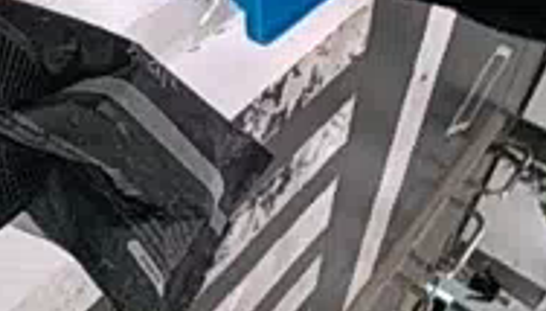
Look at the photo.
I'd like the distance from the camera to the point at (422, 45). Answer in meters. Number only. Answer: 4.07
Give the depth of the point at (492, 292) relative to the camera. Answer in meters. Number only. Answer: 9.04
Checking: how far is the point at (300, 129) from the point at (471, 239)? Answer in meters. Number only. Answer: 6.67
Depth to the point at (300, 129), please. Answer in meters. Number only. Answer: 3.11
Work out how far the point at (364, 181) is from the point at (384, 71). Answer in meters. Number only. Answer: 1.20
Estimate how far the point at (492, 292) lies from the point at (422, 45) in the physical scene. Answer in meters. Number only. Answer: 6.00
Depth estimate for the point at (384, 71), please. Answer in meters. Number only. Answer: 3.72
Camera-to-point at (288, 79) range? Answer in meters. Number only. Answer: 2.67
